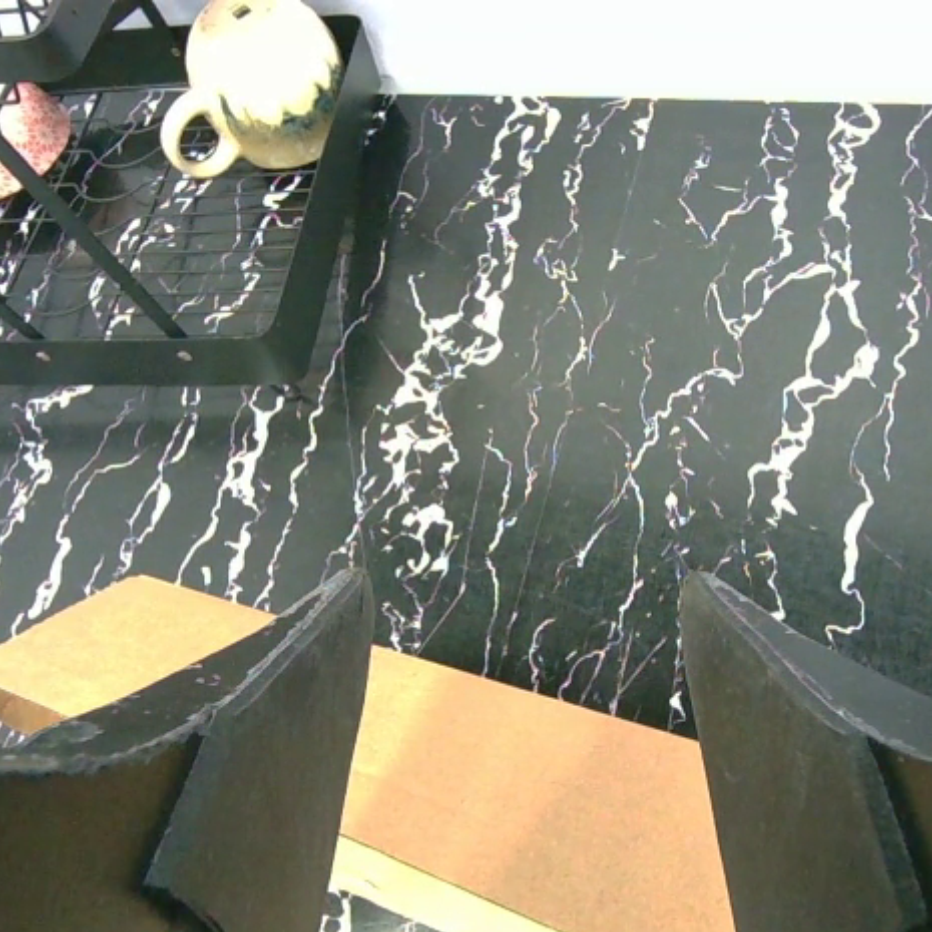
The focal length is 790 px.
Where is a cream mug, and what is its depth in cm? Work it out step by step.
Location: (265, 81)
Endpoints: (189, 89), (339, 89)
Apparent span = 339 - 189 = 150 px
True span: about 9.5 cm
Depth = focal length * true span / apparent span = 790 * 9.5 / 150 = 50.0 cm
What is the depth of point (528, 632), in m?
0.411
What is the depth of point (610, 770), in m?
0.194
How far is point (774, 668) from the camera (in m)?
0.095
